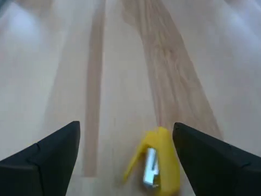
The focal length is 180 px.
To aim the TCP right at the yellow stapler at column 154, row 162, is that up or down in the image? down
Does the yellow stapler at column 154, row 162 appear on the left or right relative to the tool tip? right
